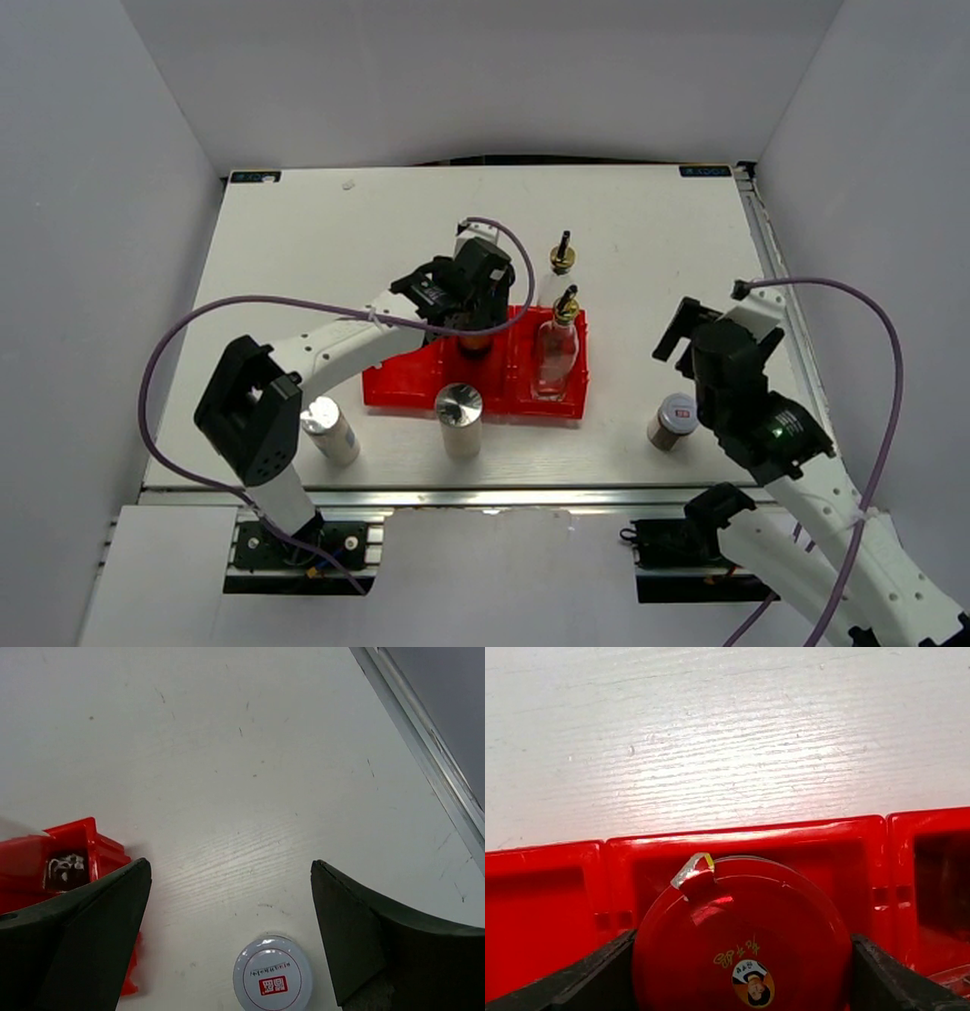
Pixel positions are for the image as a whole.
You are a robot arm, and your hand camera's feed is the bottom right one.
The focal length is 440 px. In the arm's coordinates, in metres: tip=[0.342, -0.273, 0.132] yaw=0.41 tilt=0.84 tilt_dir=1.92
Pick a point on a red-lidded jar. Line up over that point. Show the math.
Red-lidded jar: pixel (740, 962)
Spot straight below the gripper: (746, 941)
Error right in the image ≈ -0.002 m
Error up in the image ≈ -0.002 m
Image right, in the arm's axes = (cos(yaw), sin(yaw)) = (cos(0.41), sin(0.41)) = (0.917, 0.399)
Image up, in the arm's axes = (-sin(yaw), cos(yaw)) = (-0.399, 0.917)
Move = error right · image right + error up · image up = -0.002 · (0.917, 0.399) + (-0.002) · (-0.399, 0.917) = (-0.001, -0.003) m
Goal = tip + move = (0.342, -0.273) + (-0.001, -0.003) = (0.341, -0.276) m
Distance to move = √((-0.001)² + (-0.003)²) = 0.003 m
Lined up already (within 0.02 m)? 0.003 < 0.02, so yes
